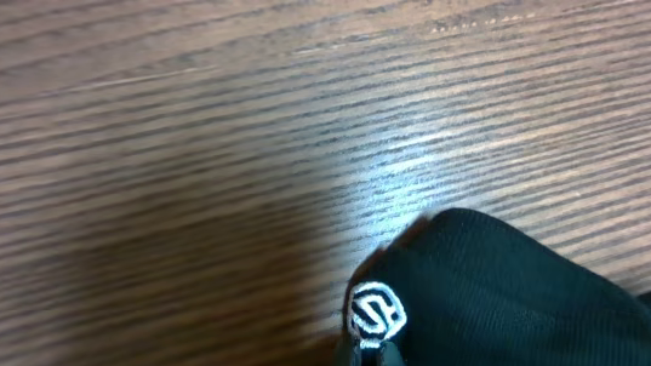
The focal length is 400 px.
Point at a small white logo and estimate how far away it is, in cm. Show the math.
Location: (375, 308)
Endpoints: (353, 287), (390, 337)
Span in the image = sqrt((390 - 353)^2 + (337 - 287)^2) = 62 px
True span: about 1.5 cm
Depth = focal length * true span / span in the image = 400 * 1.5 / 62 = 9.7 cm
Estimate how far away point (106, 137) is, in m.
0.09
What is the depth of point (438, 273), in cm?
9.2
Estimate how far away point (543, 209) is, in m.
0.11
